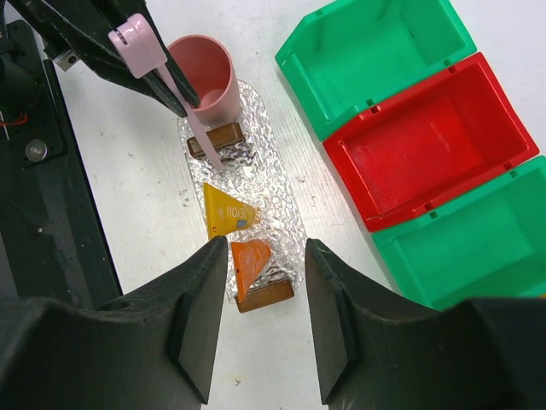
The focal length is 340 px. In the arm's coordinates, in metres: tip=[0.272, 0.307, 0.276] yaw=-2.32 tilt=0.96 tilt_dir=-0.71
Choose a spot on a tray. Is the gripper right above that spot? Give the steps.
Tray: pixel (275, 205)
Spot straight below the gripper: (282, 237)
Error right in the picture ~ -0.009 m
Error up in the picture ~ 0.041 m
Picture right, in the arm's axes = (cos(yaw), sin(yaw)) = (cos(-2.32), sin(-2.32)) = (-0.681, -0.732)
Picture up, in the arm's axes = (-sin(yaw), cos(yaw)) = (0.732, -0.681)
Move = error right * picture right + error up * picture up = -0.009 * (-0.681, -0.732) + 0.041 * (0.732, -0.681) = (0.036, -0.021) m
Goal = tip + move = (0.272, 0.307) + (0.036, -0.021) = (0.308, 0.286) m
Distance to move = sqrt(0.036**2 + (-0.021)**2) = 0.042 m
Lined up (within 0.02 m)? 0.042 >= 0.02, so no
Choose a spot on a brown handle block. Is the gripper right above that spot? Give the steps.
Brown handle block: pixel (229, 135)
Spot straight below the gripper: (282, 237)
Error right in the picture ~ -0.053 m
Error up in the picture ~ 0.107 m
Picture right, in the arm's axes = (cos(yaw), sin(yaw)) = (cos(-2.32), sin(-2.32)) = (-0.681, -0.732)
Picture up, in the arm's axes = (-sin(yaw), cos(yaw)) = (0.732, -0.681)
Move = error right * picture right + error up * picture up = -0.053 * (-0.681, -0.732) + 0.107 * (0.732, -0.681) = (0.114, -0.034) m
Goal = tip + move = (0.272, 0.307) + (0.114, -0.034) = (0.386, 0.273) m
Distance to move = sqrt(0.114**2 + (-0.034)**2) = 0.119 m
Lined up (within 0.02 m)? 0.119 >= 0.02, so no
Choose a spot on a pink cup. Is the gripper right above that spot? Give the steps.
Pink cup: pixel (202, 74)
Spot straight below the gripper: (282, 237)
Error right in the picture ~ -0.093 m
Error up in the picture ~ 0.194 m
Picture right, in the arm's axes = (cos(yaw), sin(yaw)) = (cos(-2.32), sin(-2.32)) = (-0.681, -0.732)
Picture up, in the arm's axes = (-sin(yaw), cos(yaw)) = (0.732, -0.681)
Move = error right * picture right + error up * picture up = -0.093 * (-0.681, -0.732) + 0.194 * (0.732, -0.681) = (0.205, -0.064) m
Goal = tip + move = (0.272, 0.307) + (0.205, -0.064) = (0.477, 0.243) m
Distance to move = sqrt(0.205**2 + (-0.064)**2) = 0.215 m
Lined up (within 0.02 m)? 0.215 >= 0.02, so no
